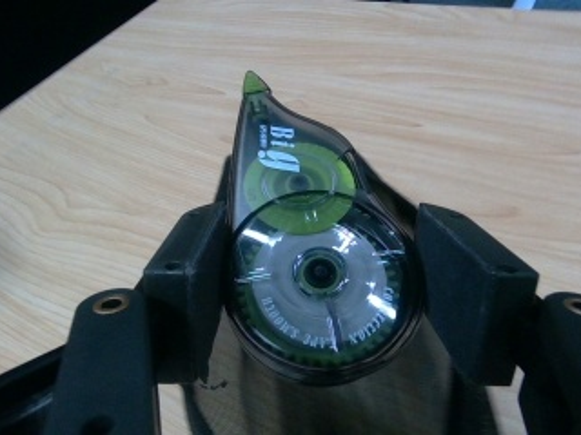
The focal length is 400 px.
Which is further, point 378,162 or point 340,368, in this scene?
point 378,162

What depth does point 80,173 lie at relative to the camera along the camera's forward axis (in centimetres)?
32.1

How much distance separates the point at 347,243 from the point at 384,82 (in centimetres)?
28.2

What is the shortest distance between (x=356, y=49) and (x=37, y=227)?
0.31 m

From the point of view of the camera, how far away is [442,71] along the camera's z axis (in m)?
0.33

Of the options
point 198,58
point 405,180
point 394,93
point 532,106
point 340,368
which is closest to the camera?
point 340,368

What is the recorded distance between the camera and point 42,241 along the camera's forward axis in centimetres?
27.5

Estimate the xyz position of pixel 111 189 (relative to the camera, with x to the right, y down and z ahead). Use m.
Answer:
(-0.138, -0.022, 0.301)

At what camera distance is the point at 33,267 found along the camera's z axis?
26.2cm

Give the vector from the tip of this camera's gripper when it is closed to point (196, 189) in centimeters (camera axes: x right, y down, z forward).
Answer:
(-7.4, -2.7, 17.3)

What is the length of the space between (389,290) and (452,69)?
0.30 meters

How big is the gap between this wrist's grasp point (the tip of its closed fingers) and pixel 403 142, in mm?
195

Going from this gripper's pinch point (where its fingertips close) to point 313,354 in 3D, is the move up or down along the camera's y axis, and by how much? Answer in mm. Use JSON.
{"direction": "down", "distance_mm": 21}

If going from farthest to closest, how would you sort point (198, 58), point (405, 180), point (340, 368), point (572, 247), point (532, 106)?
point (198, 58), point (532, 106), point (405, 180), point (572, 247), point (340, 368)

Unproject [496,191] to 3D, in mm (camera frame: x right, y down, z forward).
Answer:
(125, -16, 242)

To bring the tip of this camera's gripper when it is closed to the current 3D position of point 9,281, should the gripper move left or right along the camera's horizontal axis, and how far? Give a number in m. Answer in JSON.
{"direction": "left", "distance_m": 0.193}

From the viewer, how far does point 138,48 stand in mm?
459

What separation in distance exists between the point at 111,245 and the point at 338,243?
0.22 metres

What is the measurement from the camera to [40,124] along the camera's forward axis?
38.1 centimetres

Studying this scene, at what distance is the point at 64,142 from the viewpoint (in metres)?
0.35

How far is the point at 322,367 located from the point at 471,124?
0.26m

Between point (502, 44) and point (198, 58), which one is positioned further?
point (198, 58)

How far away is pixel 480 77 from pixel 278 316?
31.1 centimetres

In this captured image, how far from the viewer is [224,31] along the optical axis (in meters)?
0.45

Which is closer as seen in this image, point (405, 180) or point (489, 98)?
point (405, 180)

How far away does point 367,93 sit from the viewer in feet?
1.07

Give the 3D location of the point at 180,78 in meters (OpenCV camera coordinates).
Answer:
(-0.110, -0.140, 0.393)
